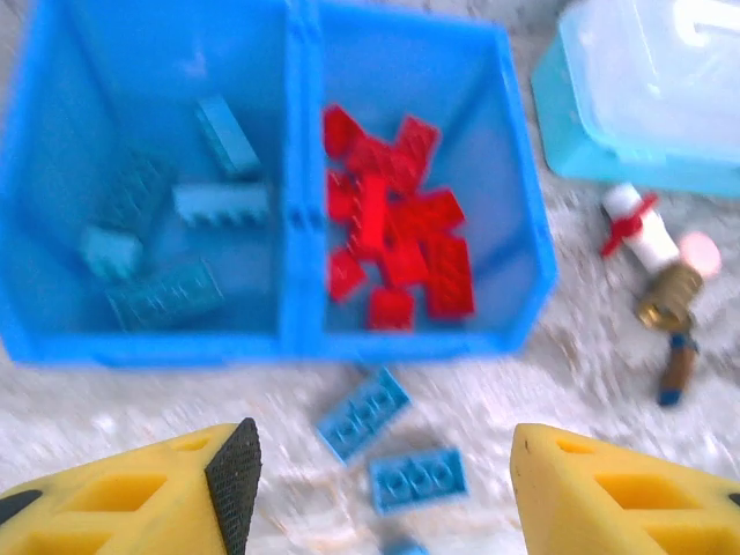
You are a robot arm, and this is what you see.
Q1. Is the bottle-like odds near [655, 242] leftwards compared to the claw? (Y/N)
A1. N

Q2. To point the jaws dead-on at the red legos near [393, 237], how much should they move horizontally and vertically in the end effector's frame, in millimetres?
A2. The alignment correction needed for the red legos near [393, 237] in the gripper frame is 10 millimetres to the right and 53 millimetres down.

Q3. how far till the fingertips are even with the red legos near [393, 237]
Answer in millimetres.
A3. The forward offset of the red legos near [393, 237] from the gripper's fingertips along the approach axis is 267 millimetres.

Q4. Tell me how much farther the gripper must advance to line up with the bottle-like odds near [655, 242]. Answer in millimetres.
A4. Looking down the gripper's axis, the fingertips are behind the bottle-like odds near [655, 242] by 319 millimetres.

